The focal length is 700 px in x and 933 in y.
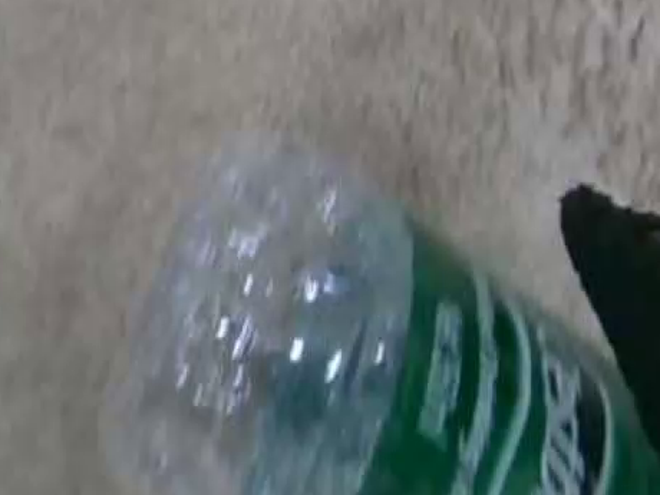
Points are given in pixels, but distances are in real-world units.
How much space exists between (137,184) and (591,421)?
0.332 ft

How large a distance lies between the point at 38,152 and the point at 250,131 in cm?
5.0

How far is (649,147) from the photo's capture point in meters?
0.184

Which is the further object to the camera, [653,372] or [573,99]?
[573,99]

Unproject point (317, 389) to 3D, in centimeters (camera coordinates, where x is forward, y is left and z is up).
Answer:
(10.0, 0.2, -1.5)

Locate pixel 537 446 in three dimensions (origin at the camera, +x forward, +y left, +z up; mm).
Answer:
(105, -29, -21)

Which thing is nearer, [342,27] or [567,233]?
[567,233]

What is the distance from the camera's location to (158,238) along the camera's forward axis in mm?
159

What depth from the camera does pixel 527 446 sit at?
10.4cm

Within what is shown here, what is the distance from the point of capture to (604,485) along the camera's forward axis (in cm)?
10.9

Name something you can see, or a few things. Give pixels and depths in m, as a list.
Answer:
- green label [402,412]: 0.097 m

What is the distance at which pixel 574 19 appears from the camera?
180 millimetres

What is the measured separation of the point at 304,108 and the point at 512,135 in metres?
0.051

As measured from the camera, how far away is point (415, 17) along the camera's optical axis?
0.173 meters

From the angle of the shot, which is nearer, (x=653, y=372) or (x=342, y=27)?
(x=653, y=372)

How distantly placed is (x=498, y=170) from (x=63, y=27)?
4.23 inches

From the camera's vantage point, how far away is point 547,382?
0.108 meters

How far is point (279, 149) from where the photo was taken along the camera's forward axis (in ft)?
0.540
